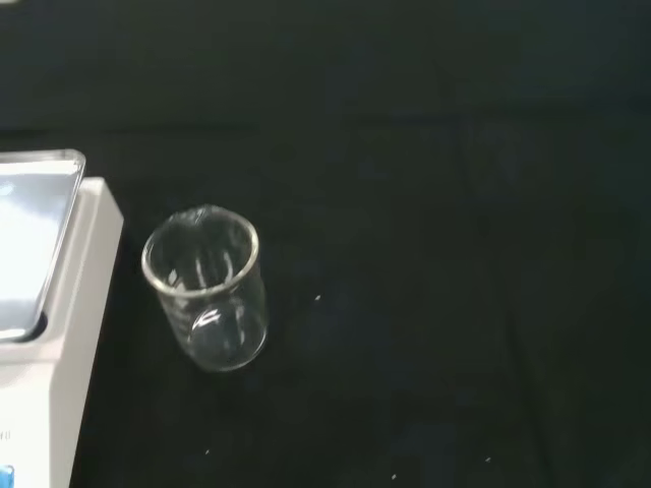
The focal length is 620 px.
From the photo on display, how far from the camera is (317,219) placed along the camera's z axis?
506 mm

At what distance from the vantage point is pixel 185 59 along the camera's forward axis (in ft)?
2.134

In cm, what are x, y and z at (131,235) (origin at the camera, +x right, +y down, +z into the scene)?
(-15.8, -0.8, 50.1)

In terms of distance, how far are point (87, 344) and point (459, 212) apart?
295mm

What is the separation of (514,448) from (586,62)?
0.418 meters

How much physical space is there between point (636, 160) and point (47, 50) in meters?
0.593

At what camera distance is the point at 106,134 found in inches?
22.80

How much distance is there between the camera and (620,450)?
0.380 metres

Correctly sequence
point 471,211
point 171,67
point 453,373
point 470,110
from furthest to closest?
point 171,67 → point 470,110 → point 471,211 → point 453,373

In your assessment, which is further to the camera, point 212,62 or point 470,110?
point 212,62

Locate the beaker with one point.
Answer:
[208, 288]

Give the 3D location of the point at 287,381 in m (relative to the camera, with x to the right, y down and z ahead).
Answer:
(-0.027, 0.092, 0.415)

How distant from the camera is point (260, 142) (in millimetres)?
567

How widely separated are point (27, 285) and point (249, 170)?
217 millimetres

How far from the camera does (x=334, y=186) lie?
52.9 cm

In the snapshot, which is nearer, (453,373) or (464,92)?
(453,373)

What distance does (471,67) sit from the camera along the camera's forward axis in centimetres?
62.7

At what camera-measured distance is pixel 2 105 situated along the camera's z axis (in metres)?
0.611
